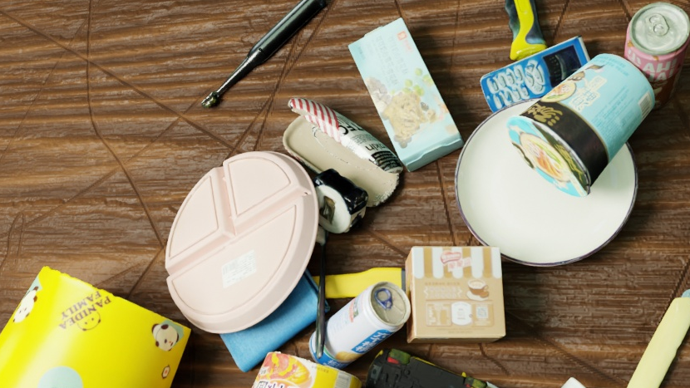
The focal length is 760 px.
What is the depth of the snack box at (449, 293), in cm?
81.0
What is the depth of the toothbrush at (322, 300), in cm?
85.9
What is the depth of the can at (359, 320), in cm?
81.6
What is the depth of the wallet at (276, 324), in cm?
89.6
